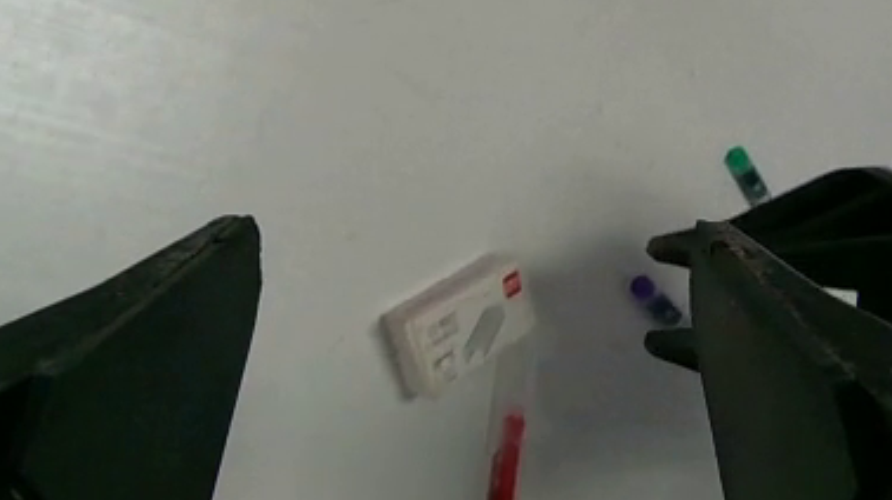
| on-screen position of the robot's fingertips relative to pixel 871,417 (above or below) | Above. |
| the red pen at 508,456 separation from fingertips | 22.2 centimetres. |
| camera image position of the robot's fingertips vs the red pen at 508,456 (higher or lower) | Higher. |
